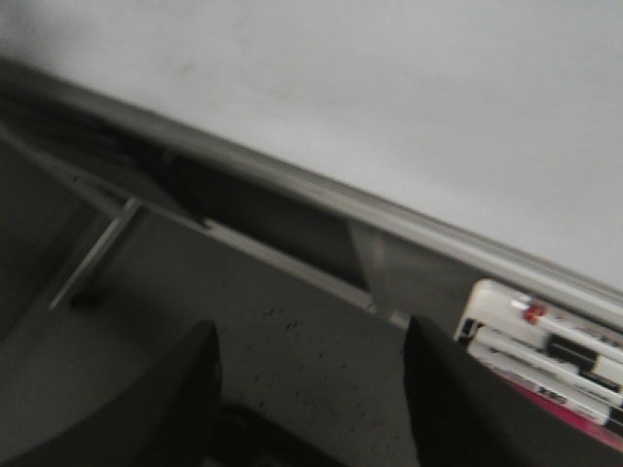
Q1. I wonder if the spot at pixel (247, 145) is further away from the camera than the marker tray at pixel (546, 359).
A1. No.

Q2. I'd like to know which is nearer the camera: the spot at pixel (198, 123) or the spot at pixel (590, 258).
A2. The spot at pixel (590, 258).

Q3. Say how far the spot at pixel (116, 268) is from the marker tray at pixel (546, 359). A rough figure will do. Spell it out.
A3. One hundred sixteen centimetres.

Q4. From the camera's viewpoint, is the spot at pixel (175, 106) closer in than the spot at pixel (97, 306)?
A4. Yes.

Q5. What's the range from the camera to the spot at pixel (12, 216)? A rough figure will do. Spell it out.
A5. One hundred ten centimetres.

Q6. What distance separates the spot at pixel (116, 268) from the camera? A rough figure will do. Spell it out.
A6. One hundred twenty-eight centimetres.

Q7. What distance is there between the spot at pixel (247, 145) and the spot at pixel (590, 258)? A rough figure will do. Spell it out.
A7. Twenty centimetres.

